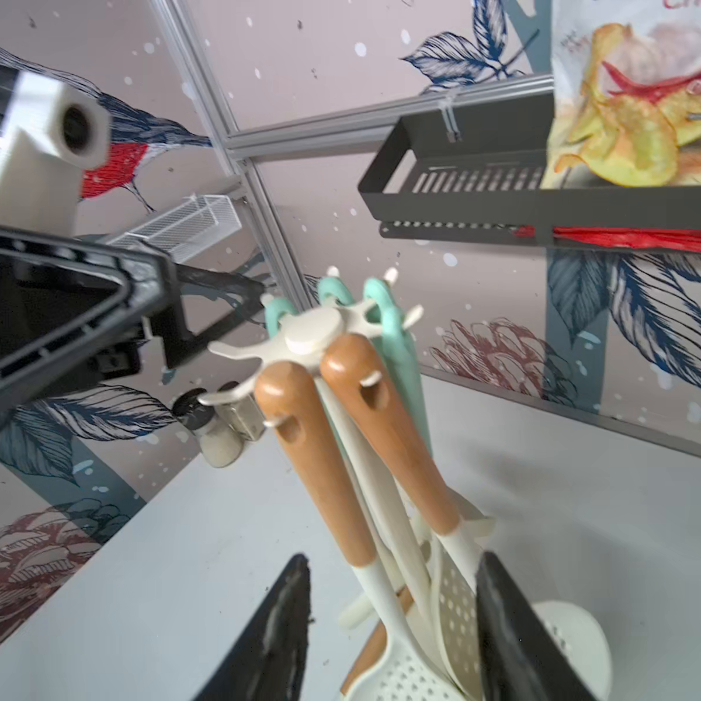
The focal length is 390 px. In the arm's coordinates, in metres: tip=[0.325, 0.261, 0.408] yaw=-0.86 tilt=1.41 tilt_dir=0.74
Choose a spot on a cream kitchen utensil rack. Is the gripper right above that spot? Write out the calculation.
Cream kitchen utensil rack: pixel (314, 329)
Going straight down, the gripper lands: below the picture
Error right in the picture ≈ -0.032 m
Error up in the picture ≈ 0.096 m
Picture right, in the arm's axes = (cos(yaw), sin(yaw)) = (cos(-0.86), sin(-0.86)) = (0.652, -0.758)
Picture up, in the arm's axes = (-sin(yaw), cos(yaw)) = (0.758, 0.652)
Move = error right · picture right + error up · picture up = -0.032 · (0.652, -0.758) + 0.096 · (0.758, 0.652) = (0.052, 0.087) m
New position = tip + move = (0.325, 0.261) + (0.052, 0.087) = (0.377, 0.348) m
Distance to move = √(0.052² + 0.087²) = 0.101 m
Lined up (within 0.02 m)? 0.101 ≥ 0.02, so no
